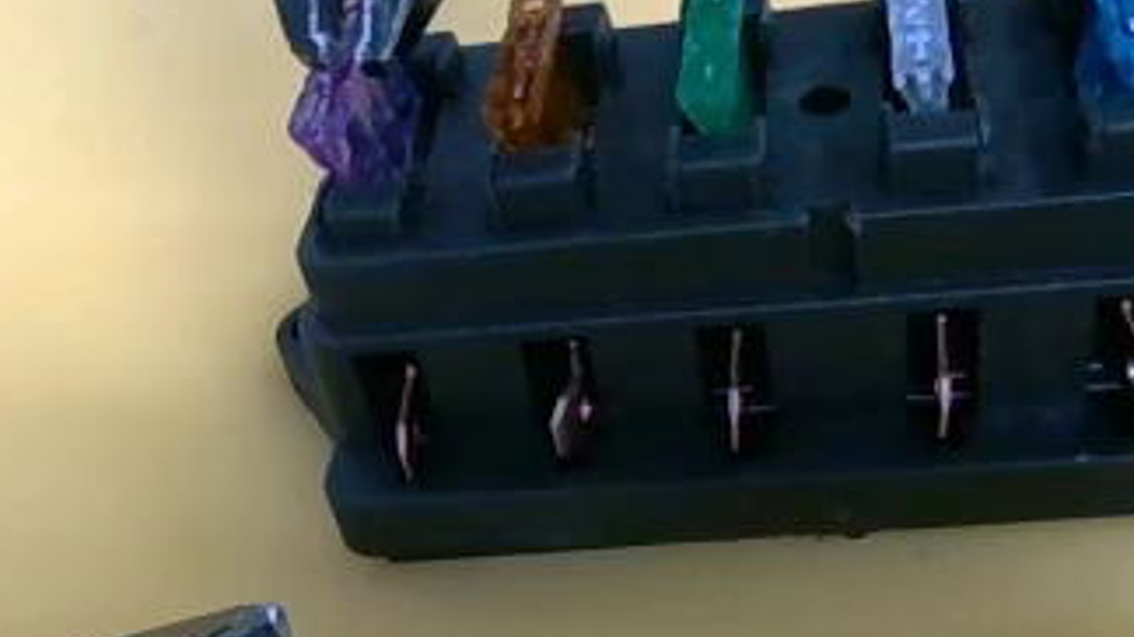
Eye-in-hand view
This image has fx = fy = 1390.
A case fits the purple fuse located at [351, 117] snugly. Would there be room to spare if the fuse box located at [932, 250] were put in it instead?
[a] no [b] yes

[a] no

After a horizontal flip of the image, would the green fuse located at [715, 64] sit on the left side of the purple fuse located at [351, 117]?
[a] yes [b] no

[a] yes

Suppose something hits the green fuse located at [715, 64] on the side next to the purple fuse located at [351, 117]. Does the green fuse located at [715, 64] move right or left in the image?
[a] right [b] left

[a] right

If claim one is that the fuse box located at [932, 250] is narrower than the purple fuse located at [351, 117] and claim two is that the fuse box located at [932, 250] is wider than the purple fuse located at [351, 117], which is mistaken, claim one or claim two?
[a] claim one [b] claim two

[a] claim one

